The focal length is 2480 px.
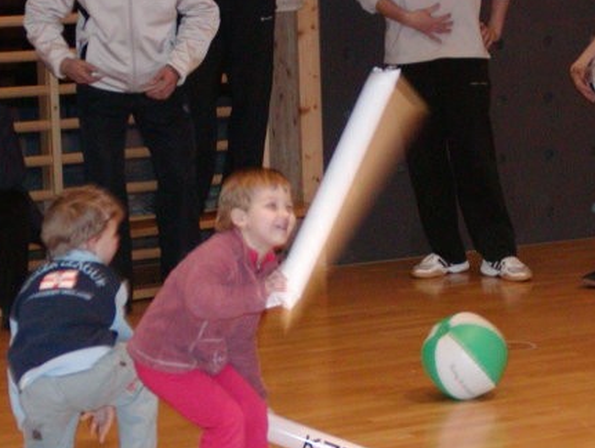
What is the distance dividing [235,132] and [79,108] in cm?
89

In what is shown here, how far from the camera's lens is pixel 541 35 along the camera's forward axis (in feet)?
41.9

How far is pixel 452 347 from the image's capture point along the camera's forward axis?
24.9ft

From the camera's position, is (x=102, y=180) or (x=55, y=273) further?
(x=102, y=180)

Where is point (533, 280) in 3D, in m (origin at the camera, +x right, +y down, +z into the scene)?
(1.06, 0.25, 11.09)

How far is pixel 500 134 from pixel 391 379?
4636 millimetres

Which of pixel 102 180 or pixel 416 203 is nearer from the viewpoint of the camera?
pixel 102 180

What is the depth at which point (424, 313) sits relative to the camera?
32.7 ft

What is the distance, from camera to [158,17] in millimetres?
9702

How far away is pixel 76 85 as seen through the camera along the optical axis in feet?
32.4

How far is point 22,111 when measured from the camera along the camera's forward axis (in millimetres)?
11888

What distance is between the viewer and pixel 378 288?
11044mm

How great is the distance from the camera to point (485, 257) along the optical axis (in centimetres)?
1120

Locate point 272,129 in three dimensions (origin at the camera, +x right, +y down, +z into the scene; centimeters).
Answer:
(-12, -46, 1210)

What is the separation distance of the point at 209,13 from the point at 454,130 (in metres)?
1.72

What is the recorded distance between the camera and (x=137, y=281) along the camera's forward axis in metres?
11.4

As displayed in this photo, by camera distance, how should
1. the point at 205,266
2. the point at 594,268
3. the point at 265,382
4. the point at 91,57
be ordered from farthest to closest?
1. the point at 594,268
2. the point at 91,57
3. the point at 265,382
4. the point at 205,266

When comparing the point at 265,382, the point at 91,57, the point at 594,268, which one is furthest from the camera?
the point at 594,268

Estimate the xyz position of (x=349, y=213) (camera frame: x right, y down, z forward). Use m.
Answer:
(0.26, -0.05, 12.22)

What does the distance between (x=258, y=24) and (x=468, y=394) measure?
3071 mm

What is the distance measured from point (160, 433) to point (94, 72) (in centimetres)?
258

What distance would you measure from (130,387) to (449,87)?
4827 mm

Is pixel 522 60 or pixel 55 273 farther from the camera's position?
pixel 522 60
